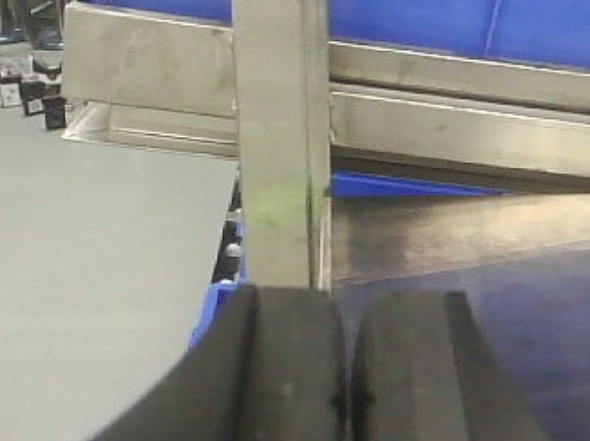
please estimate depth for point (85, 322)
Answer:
Approximately 193.9 centimeters.
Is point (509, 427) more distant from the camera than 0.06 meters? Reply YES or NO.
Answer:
YES.
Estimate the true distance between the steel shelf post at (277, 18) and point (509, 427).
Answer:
Approximately 50.8 centimeters.
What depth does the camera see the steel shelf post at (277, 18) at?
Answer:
Approximately 57.1 centimeters.
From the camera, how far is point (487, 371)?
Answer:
Approximately 9.8 centimeters.
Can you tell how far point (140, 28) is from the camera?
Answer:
Approximately 62.4 centimeters.
